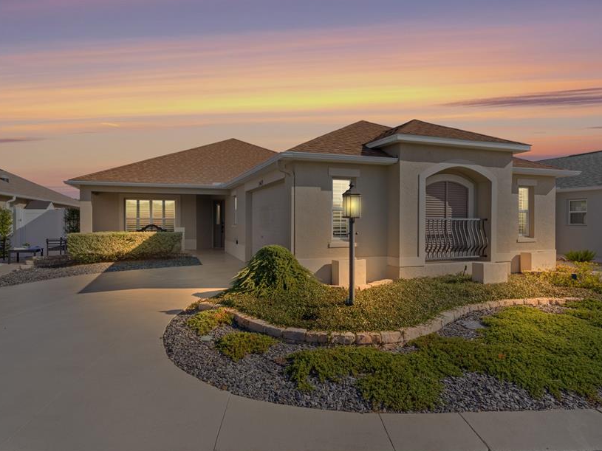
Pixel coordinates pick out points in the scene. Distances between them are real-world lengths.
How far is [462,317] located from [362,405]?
3.86 m

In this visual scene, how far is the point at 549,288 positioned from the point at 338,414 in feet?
25.0

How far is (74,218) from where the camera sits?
2104cm

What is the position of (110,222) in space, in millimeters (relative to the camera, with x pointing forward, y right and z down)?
(18807, -8690, -134)

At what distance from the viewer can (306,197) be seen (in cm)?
1053

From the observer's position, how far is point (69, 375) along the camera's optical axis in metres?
5.01

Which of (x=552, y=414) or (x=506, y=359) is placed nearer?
(x=552, y=414)

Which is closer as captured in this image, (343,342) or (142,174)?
(343,342)

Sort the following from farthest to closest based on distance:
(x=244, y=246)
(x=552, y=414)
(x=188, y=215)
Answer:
1. (x=188, y=215)
2. (x=244, y=246)
3. (x=552, y=414)

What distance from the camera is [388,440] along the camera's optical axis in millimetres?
3658

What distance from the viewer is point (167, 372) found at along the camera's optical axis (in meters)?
5.12

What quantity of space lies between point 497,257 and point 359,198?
6.46 m

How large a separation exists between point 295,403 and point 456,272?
8239mm

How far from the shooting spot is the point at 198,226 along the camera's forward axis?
2076 centimetres

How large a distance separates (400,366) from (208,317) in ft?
11.4

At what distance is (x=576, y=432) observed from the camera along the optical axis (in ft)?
12.7

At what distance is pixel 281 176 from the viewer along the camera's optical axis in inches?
448

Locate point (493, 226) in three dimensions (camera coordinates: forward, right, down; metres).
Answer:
(11.83, 5.49, 0.02)

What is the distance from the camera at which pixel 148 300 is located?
30.1ft

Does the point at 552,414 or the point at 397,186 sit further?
the point at 397,186

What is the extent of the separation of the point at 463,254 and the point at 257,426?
9714mm

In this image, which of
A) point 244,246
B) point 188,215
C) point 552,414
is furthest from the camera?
point 188,215

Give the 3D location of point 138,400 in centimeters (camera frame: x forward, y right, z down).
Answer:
(435, -172, 185)
